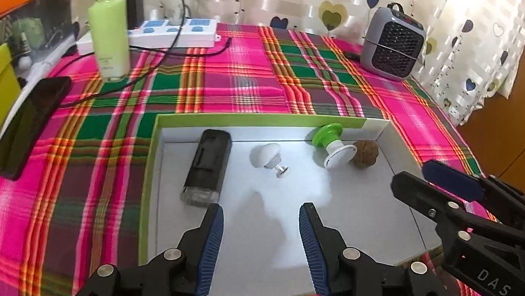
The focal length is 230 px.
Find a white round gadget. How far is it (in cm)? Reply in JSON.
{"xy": [268, 158], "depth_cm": 19.8}
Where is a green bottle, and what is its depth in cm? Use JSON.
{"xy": [107, 14], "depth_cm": 18.3}
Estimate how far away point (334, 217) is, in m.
0.18
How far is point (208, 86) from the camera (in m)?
0.27
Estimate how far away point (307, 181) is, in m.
0.20
